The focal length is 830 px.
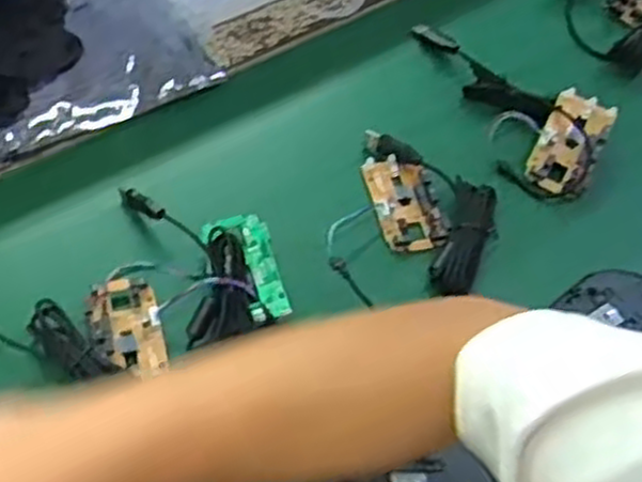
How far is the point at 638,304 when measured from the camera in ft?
1.99

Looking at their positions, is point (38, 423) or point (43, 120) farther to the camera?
point (43, 120)

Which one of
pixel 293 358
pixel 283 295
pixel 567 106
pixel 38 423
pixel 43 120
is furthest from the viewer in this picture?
pixel 567 106

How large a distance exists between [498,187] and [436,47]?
14.2 cm

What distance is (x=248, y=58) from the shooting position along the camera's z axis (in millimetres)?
696

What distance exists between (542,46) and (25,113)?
0.46 meters

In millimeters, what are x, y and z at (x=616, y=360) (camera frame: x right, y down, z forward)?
(125, 51, 366)

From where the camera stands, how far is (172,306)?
53.3 centimetres

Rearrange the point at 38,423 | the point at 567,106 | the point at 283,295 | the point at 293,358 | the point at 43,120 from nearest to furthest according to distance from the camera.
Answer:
the point at 38,423 < the point at 293,358 < the point at 283,295 < the point at 43,120 < the point at 567,106

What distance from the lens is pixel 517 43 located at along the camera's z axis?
0.80m

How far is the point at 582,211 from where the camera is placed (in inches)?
26.18

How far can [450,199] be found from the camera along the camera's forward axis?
62.1 cm

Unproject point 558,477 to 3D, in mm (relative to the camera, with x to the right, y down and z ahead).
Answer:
(92, 92, 329)

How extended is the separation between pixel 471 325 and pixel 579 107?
1.109 feet

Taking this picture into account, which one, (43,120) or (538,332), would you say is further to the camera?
(43,120)

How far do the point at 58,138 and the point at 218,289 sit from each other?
185mm

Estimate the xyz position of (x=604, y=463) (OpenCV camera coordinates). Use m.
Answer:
(0.104, 0.082, 0.314)

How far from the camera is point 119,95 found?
24.86 inches

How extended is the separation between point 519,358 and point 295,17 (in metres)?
0.45

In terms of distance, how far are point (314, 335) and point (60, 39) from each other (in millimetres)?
419

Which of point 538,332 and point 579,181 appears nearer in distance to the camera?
point 538,332

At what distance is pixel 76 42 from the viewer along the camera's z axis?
67.7 cm

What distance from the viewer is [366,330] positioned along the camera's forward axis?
0.39 metres
